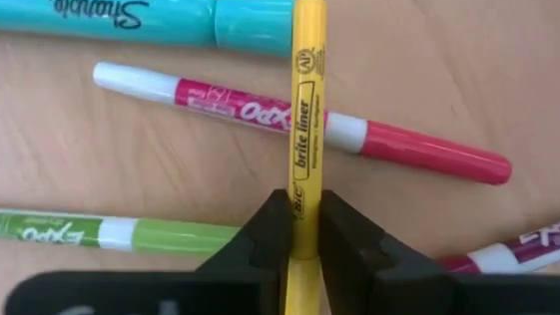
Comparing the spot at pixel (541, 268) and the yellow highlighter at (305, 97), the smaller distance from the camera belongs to the yellow highlighter at (305, 97).
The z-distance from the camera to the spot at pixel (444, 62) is 0.107m.
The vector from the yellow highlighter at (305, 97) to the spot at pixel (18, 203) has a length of 0.112m.
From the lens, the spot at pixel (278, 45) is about 0.097m away.
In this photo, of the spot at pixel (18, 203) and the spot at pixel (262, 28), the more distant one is the spot at pixel (18, 203).
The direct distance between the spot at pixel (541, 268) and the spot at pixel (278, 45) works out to 0.114m.
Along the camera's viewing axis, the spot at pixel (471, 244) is 0.111m out.
